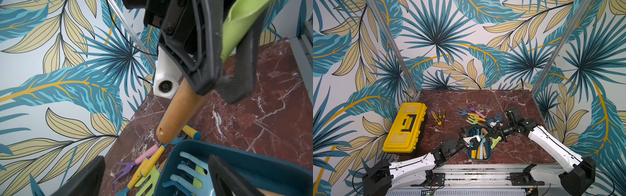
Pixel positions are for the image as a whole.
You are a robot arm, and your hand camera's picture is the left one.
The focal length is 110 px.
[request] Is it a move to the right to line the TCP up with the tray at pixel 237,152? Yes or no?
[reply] yes
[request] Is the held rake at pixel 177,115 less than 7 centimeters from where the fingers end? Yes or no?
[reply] yes
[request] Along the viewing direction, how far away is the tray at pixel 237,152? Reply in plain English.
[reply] Close to 19.9 centimeters.
